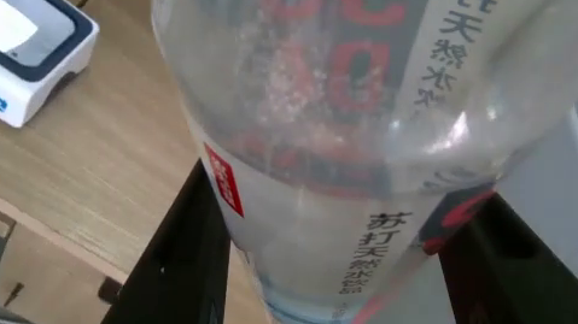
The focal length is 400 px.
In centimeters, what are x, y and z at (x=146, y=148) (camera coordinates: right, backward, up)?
(-15.7, -43.4, 1.5)

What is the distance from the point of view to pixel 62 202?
1.175ft

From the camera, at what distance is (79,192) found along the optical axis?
1.217 ft

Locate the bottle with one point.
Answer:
(391, 105)

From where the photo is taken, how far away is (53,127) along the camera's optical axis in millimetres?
379

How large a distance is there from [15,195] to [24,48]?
0.410 feet

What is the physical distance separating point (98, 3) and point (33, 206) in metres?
0.261

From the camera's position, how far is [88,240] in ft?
1.179

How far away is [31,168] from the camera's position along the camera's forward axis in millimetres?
354

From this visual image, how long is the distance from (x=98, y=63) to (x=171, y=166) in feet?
0.464

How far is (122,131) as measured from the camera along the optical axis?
0.423 m

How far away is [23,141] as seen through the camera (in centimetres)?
35.7

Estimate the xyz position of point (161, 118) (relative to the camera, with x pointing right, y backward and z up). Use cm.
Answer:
(-15.1, -46.2, 5.1)

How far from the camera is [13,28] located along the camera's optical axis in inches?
12.71
